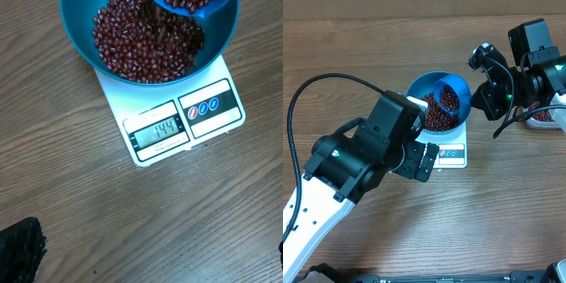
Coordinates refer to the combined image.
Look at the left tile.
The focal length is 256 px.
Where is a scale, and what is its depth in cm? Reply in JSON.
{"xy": [218, 118], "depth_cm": 32.1}
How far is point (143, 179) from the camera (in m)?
0.328
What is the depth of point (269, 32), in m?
0.349
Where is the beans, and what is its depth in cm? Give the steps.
Position in the image: (144, 43)
Endpoints: (94, 41), (203, 41)
Size in pixels = 203 - 94 = 109 px
True size ≈ 12.3 cm
Depth = focal length · true size / size in pixels = 256 · 12.3 / 109 = 28.9 cm
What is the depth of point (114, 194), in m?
0.325
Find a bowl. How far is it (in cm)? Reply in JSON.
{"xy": [226, 35], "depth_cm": 25.5}
